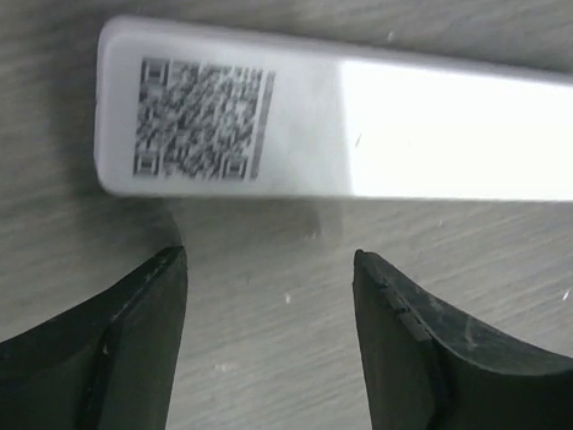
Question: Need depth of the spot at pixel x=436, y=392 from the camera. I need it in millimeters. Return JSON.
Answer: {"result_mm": 74}

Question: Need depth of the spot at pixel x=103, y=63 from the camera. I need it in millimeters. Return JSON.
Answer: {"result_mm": 100}

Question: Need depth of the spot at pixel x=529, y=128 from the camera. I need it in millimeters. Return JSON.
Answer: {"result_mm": 144}

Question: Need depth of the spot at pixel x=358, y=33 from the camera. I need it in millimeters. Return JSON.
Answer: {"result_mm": 137}

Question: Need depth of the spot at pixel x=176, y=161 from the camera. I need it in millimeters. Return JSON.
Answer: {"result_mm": 114}

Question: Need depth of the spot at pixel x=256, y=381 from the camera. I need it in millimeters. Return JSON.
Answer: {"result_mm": 185}

